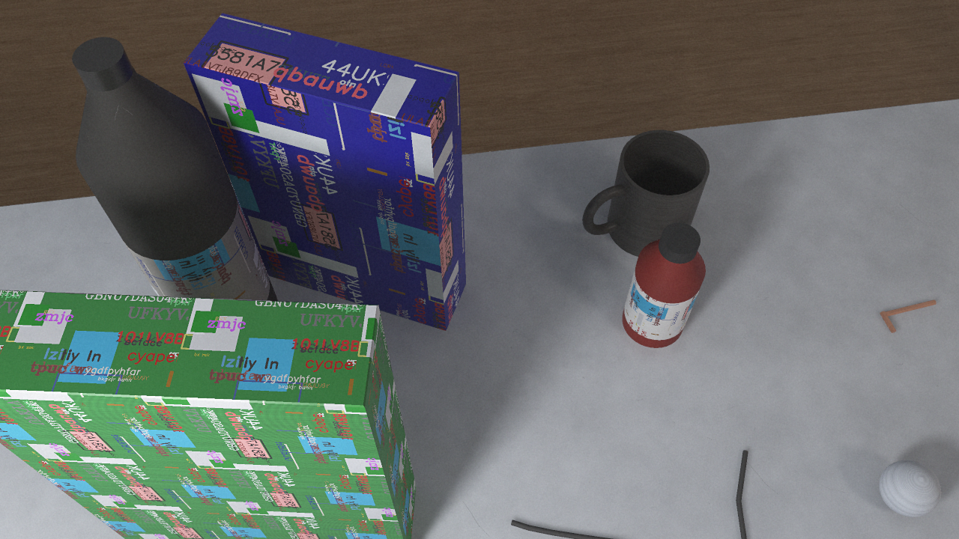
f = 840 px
| range to the hex key at pixel <903, 310> (millimetres) | 754 |
| camera-nearest of pixel <921, 291> and the bottle at pixel <664, 287> | bottle at pixel <664, 287> |
| distant one of pixel <120, 492>, pixel <189, 93> | pixel <189, 93> |
| deeper object, the box at pixel <340, 164> vs pixel <628, 224> | pixel <628, 224> |
| nearer of pixel <273, 189> and pixel <56, 335> | pixel <56, 335> |
| pixel <342, 538> z distance from camera (millimetres) | 598 |
